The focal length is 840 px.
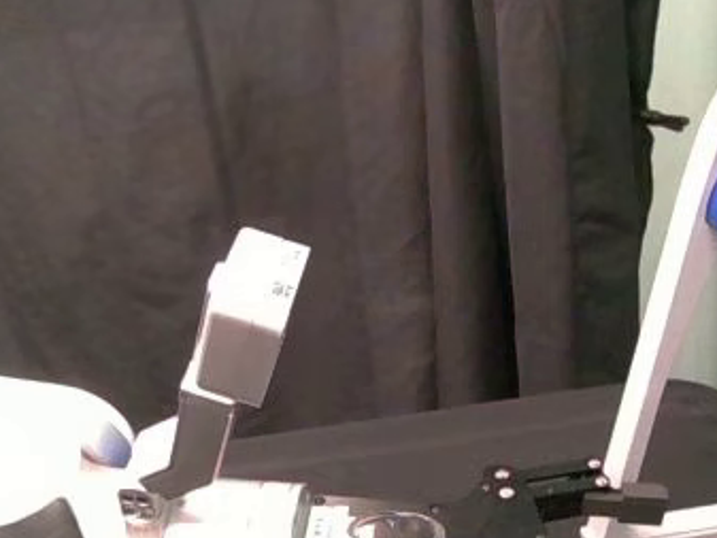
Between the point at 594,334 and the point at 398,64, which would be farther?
the point at 398,64

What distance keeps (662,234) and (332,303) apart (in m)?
0.50

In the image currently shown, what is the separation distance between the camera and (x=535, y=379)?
2.917 feet

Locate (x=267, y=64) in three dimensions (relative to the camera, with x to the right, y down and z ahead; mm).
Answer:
(-122, -271, 1122)

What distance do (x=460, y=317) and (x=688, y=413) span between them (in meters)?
0.37

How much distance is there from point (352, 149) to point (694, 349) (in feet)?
2.01

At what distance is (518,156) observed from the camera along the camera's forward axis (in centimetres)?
84.4

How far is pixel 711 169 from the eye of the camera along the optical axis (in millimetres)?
448

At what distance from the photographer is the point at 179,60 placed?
1.11 meters

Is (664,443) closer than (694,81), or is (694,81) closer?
(664,443)

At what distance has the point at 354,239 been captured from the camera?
1153mm

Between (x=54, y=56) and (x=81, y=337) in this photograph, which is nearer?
(x=54, y=56)

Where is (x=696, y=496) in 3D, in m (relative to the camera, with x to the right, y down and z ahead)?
(0.228, 0.154, 0.563)

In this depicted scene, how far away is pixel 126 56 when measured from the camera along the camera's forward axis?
112.0 cm

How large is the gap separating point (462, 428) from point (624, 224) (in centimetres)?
30.7

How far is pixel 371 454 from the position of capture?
65.8 centimetres

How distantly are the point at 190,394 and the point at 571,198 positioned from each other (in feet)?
2.10

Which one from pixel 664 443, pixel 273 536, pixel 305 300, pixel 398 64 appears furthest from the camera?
pixel 305 300

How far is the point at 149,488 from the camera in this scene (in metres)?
0.31

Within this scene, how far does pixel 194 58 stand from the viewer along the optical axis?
43.84 inches

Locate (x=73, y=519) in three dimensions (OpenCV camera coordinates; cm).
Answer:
(-11.3, 10.0, 32.6)

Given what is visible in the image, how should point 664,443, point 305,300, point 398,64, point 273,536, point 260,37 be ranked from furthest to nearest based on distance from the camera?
point 305,300 > point 260,37 > point 398,64 > point 664,443 > point 273,536

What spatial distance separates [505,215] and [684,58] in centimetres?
45.0
